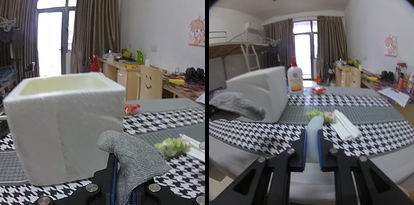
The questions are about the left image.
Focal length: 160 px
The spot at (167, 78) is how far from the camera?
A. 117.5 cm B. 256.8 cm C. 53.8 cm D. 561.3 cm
A. 117.5 cm
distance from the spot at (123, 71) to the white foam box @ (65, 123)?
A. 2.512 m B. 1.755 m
B. 1.755 m
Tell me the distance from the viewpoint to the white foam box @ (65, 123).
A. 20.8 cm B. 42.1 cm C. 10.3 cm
A. 20.8 cm
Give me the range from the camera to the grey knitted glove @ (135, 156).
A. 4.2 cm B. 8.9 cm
B. 8.9 cm
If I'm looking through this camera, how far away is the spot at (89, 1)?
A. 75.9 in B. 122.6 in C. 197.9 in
B. 122.6 in
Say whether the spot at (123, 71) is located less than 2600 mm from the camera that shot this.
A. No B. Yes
B. Yes
